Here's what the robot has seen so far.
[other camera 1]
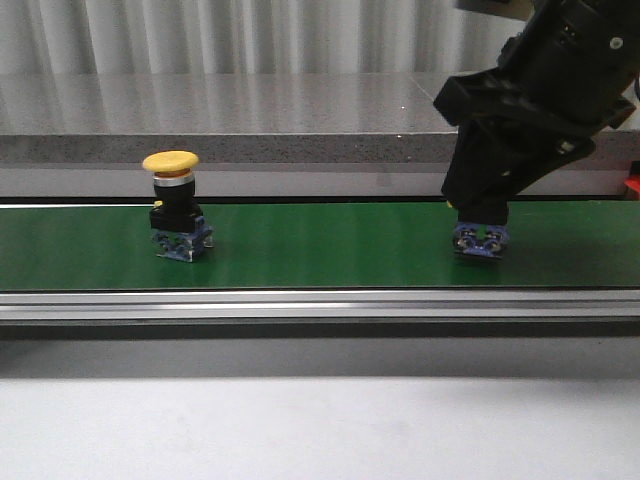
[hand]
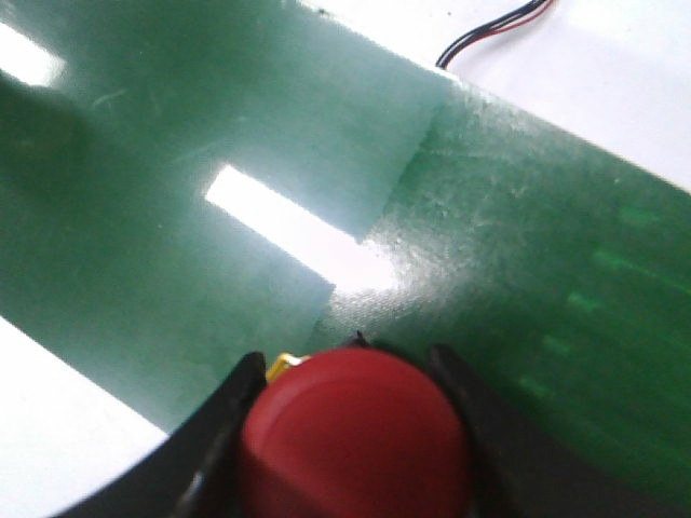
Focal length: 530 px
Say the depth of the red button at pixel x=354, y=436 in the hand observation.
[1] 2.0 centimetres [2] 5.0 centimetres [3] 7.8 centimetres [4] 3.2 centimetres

3

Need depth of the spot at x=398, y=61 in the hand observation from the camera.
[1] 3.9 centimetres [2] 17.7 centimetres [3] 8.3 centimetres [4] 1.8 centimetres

2

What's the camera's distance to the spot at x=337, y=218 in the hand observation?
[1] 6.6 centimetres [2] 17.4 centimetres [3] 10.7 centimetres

2

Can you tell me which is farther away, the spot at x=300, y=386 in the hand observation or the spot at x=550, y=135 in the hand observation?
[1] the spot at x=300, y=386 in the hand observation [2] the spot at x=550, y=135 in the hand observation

2

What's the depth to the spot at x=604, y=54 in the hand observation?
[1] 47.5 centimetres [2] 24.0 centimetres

2

